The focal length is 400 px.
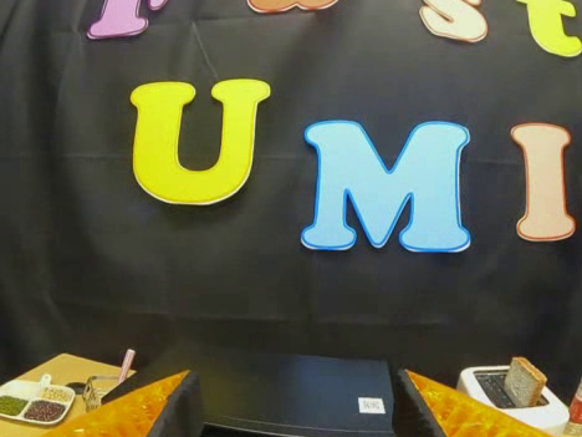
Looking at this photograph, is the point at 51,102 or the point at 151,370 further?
the point at 51,102

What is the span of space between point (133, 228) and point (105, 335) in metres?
0.291

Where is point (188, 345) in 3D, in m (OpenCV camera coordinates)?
(-0.155, 0.218, 0.560)

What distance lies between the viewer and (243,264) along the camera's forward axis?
801 millimetres

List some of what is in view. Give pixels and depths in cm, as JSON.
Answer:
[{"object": "white divided dish", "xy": [31, 404], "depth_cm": 49.5}, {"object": "white toaster", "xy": [498, 385], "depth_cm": 48.2}]

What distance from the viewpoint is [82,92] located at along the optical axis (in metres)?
0.828

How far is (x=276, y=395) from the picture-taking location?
420 mm

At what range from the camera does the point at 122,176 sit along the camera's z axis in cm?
82.2

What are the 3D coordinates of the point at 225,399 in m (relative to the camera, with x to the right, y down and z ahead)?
(-0.076, 0.233, 0.405)

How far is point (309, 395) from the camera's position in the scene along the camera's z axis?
424 millimetres

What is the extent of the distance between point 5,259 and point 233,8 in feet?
2.960

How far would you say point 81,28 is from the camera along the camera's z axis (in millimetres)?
828

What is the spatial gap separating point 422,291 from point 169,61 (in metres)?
0.808

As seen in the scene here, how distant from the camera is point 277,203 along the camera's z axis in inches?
31.72

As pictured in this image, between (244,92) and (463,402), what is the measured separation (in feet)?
2.701

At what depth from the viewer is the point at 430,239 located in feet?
2.535

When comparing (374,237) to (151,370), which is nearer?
(151,370)
